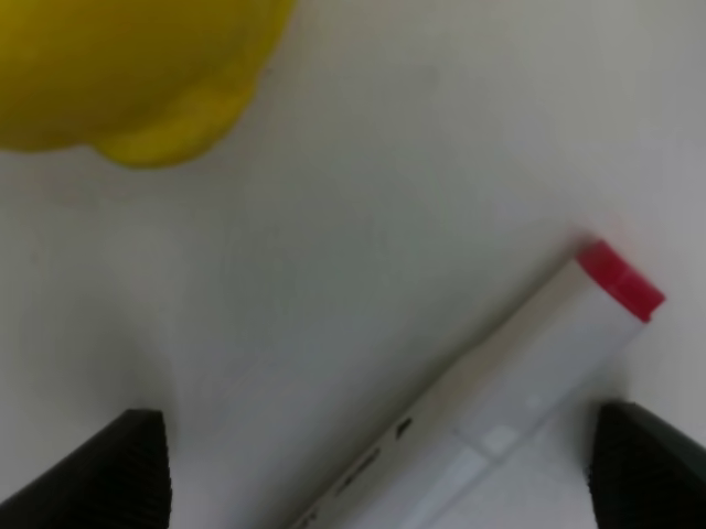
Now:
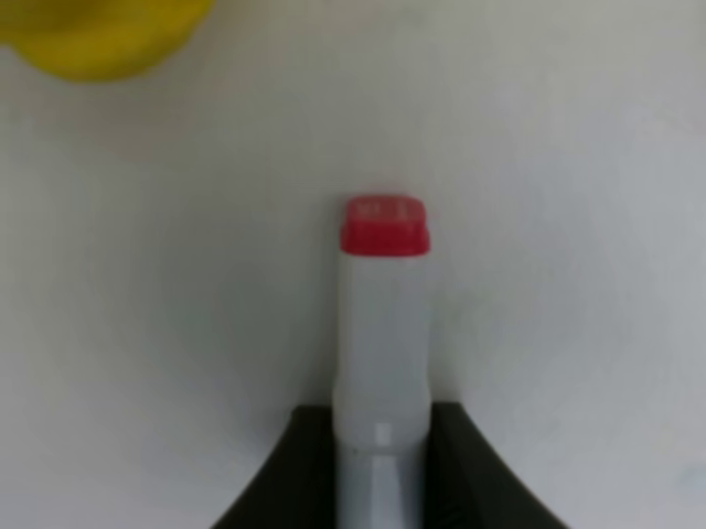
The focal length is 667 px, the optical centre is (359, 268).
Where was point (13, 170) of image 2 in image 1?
[119, 263]
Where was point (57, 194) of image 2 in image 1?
[156, 279]
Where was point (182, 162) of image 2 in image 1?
[255, 242]
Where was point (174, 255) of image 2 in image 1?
[255, 320]
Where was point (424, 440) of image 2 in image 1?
on the gripper
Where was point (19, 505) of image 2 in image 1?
out of view
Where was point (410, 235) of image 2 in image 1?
moved
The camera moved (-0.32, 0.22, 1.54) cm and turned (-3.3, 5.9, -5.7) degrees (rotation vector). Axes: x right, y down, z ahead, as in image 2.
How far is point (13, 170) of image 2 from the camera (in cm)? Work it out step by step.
Same point in image 1: (119, 263)
Lens distortion: small
With the camera's turn undone = (119, 263) rotated by (3.3, -5.9, 5.7) degrees = (41, 195)
Shift in x = 41 − 13 = 28 px
Pixels from centre = 41 − 359 = -318 px
Depth = (focal length × move right − pixels from centre × move ahead) / shift = (667 × (-0.32) − (-318) × 1.54) / 28 = (-213.44 − (-489.72)) / 28 = 276.28 / 28 = 9.9 cm
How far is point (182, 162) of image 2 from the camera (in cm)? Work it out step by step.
Same point in image 1: (255, 242)
Lens distortion: small
With the camera's turn undone = (255, 242) rotated by (3.3, -5.9, 5.7) degrees = (188, 188)
Shift in y = 188 − 162 = 26 px
Pixels from centre = 188 − 268 = -80 px
Depth = (focal length × move down − pixels from centre × move ahead) / shift = (667 × 0.22 − (-80) × 1.54) / 26 = (146.74 − (-123.2)) / 26 = 269.94 / 26 = 10.4 cm
